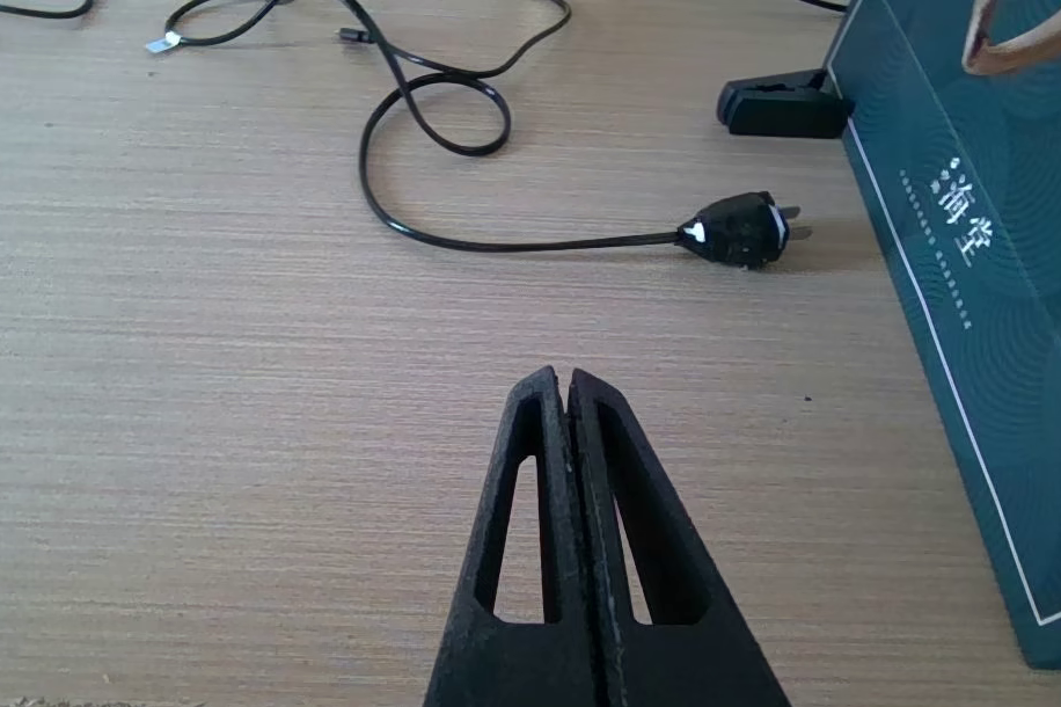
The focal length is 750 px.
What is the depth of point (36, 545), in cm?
24.6
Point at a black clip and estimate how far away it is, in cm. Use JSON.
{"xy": [773, 106], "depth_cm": 36.1}
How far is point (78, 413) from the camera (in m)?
0.274
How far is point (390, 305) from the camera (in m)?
0.307
